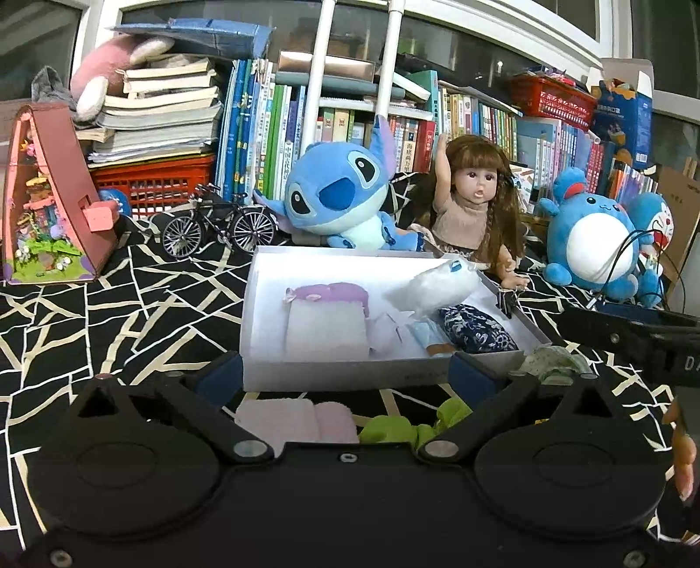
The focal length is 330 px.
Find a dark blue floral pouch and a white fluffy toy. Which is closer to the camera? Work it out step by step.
Dark blue floral pouch: at (475, 334), depth ≈ 28.5 cm
White fluffy toy: at (431, 286), depth ≈ 32.8 cm
Comparison: 28.5 < 32.8
Closer to the camera: dark blue floral pouch
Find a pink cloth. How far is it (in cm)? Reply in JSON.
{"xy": [298, 422], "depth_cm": 16.5}
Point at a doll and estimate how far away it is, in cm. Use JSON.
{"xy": [475, 206], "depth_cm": 48.0}
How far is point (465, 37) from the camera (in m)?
0.659
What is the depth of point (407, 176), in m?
0.536
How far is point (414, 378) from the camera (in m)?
0.265
